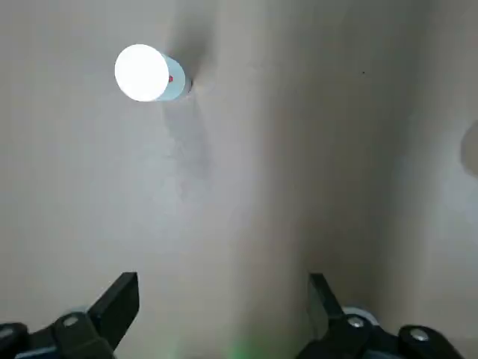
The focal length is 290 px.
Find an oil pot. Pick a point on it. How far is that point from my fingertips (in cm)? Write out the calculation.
Where the fingertips would meet: pixel (225, 277), depth ~ 15.6 cm
Oil pot: pixel (141, 72), depth ~ 31.5 cm
Forward = object depth - fingertip depth = 31.5 - 15.6 = 15.9 cm
Right of the fingertips ~ -10.0 cm
Down from the fingertips ~ -17.1 cm
Total distance = sqrt(forward**2 + right**2 + down**2) = sqrt(15.9**2 + (-10.0)**2 + (-17.1)**2) = 25.4 cm
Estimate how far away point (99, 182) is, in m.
0.53
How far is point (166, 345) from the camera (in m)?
0.64
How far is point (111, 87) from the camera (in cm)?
48.5
